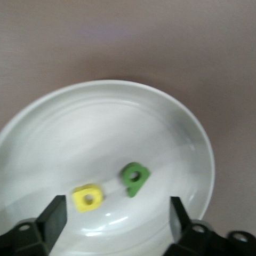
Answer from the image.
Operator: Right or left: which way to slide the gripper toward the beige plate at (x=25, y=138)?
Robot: left
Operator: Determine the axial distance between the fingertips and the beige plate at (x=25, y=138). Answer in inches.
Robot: 0.3 inches
